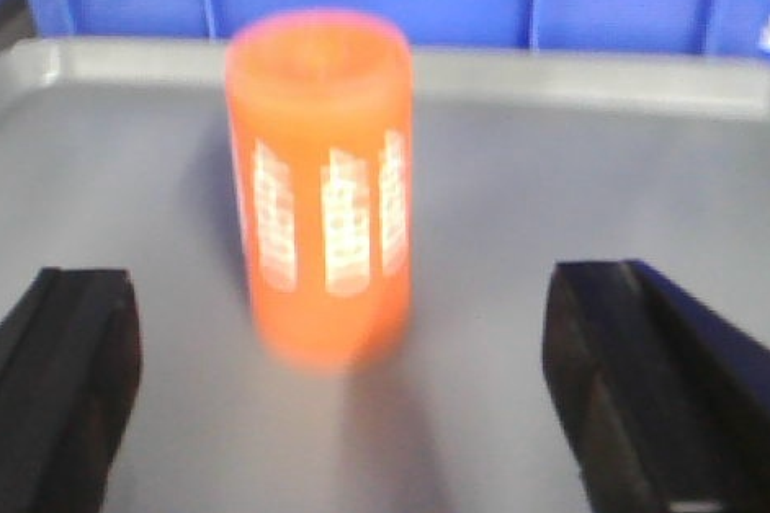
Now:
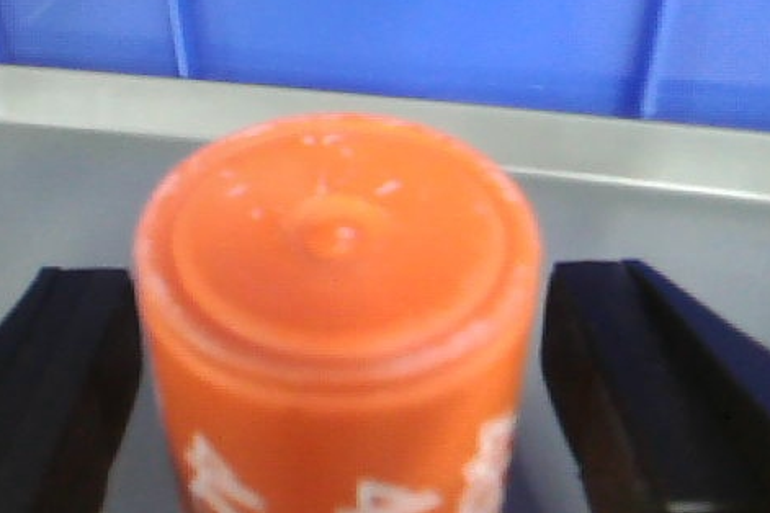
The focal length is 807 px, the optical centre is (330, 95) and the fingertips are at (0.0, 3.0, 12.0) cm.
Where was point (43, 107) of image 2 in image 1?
[115, 63]
